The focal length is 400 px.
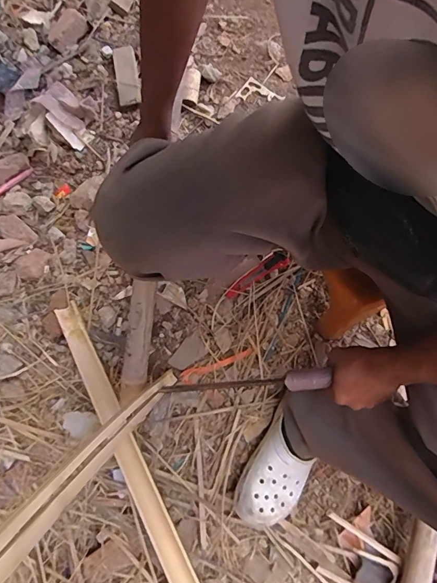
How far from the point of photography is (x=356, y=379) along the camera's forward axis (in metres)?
0.528

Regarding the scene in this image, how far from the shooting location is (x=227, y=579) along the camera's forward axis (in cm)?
69.8

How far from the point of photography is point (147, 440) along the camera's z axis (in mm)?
757

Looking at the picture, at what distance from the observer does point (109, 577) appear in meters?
0.699

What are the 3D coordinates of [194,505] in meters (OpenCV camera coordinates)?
(-0.042, 0.379, 0.726)

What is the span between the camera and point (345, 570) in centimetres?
68.6

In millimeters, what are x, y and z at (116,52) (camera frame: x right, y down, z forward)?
(-223, -523, 845)

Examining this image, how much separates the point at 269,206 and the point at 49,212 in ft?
2.005

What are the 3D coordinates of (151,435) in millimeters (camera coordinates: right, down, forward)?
(-124, 266, 757)

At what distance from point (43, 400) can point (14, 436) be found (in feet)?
0.260

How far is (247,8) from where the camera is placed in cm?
89.4

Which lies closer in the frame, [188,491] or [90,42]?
[188,491]

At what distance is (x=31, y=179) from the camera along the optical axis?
2.783 ft

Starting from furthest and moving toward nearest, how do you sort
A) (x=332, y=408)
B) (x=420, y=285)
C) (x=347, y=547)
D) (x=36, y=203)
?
(x=36, y=203) > (x=347, y=547) > (x=332, y=408) > (x=420, y=285)

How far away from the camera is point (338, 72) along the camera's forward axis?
0.989 ft

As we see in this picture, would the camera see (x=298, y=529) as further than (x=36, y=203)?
No

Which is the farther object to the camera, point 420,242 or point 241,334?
point 241,334

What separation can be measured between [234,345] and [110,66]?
66.8 cm

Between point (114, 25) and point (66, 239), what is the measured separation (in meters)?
0.507

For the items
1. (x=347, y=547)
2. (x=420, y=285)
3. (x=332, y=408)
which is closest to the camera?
(x=420, y=285)

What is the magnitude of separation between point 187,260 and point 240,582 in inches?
24.68

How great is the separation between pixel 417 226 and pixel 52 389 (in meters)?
0.676

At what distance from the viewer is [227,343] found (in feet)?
2.575
